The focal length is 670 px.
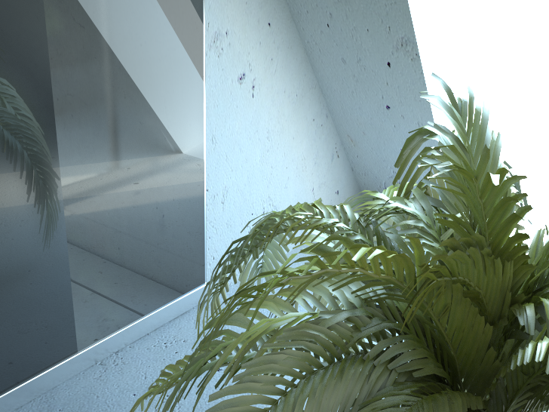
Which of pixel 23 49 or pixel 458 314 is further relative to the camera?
pixel 23 49

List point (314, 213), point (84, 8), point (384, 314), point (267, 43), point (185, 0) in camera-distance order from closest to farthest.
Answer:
point (384, 314) → point (314, 213) → point (84, 8) → point (185, 0) → point (267, 43)

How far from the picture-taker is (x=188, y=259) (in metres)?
1.99

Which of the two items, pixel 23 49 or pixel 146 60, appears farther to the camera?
pixel 146 60

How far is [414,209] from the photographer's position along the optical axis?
0.97 metres

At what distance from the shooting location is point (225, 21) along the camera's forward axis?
1849 mm

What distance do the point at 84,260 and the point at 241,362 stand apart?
0.75 metres

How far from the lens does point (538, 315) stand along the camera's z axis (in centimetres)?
102

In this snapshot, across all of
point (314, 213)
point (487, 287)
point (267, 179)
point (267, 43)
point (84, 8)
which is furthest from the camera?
point (267, 179)

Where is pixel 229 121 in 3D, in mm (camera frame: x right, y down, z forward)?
(-132, -247, 1975)

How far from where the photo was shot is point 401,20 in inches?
72.7

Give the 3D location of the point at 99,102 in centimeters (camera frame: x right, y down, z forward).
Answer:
(-41, -24, 157)

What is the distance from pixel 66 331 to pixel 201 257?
0.49m

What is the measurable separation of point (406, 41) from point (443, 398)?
1.29 meters

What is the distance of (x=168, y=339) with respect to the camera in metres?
1.90

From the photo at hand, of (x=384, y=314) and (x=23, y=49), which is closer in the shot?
(x=384, y=314)

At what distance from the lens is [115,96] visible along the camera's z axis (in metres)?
1.61

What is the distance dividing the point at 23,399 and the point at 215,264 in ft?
2.30

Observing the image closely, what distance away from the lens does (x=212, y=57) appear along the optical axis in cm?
184

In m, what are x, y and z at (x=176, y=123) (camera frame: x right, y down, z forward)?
(-0.26, -0.22, 1.80)

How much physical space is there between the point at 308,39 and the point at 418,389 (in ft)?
4.76

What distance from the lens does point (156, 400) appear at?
1651 millimetres

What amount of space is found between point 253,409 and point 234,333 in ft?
0.54
